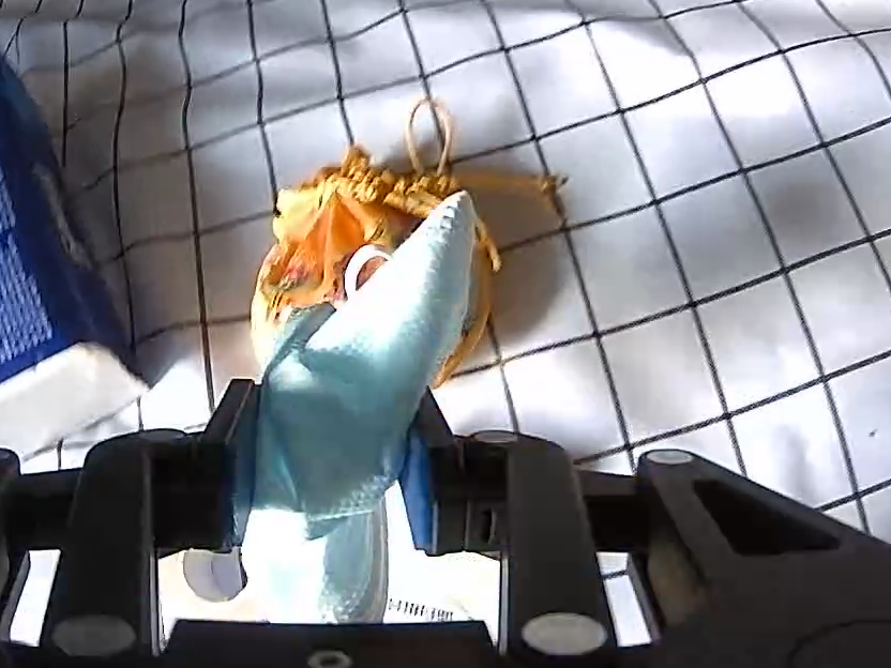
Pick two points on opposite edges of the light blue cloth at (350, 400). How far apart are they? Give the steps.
True span ~ 2.5 cm
Endpoints: (265, 376), (412, 418)
Apparent span = sqrt((412 - 265)**2 + (418 - 376)**2) = 153 px
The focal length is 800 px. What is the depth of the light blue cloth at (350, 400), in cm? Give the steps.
Distance from the camera = focal length * true span / apparent span = 800 * 2.5 / 153 = 13.1 cm
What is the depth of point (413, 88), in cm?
31.6
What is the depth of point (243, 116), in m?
0.34
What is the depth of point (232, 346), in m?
0.29
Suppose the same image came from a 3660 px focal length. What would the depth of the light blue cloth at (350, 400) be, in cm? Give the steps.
Distance from the camera = focal length * true span / apparent span = 3660 * 2.5 / 153 = 59.8 cm
